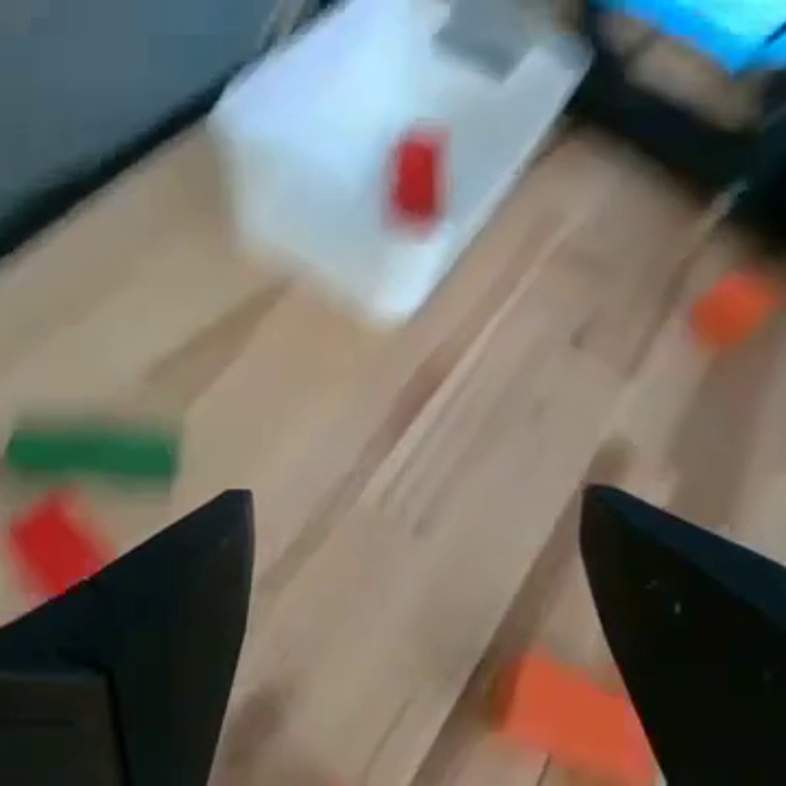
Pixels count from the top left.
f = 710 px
- If the robot visits the orange block near (734, 306) first and then the red block near (62, 553), which way does it travel between them, right or left?
= left
- If the orange block near (734, 306) were shoved sideways into the red block near (62, 553), which side of the orange block near (734, 306) would take the hit, left or right, as the camera sees it?
= left
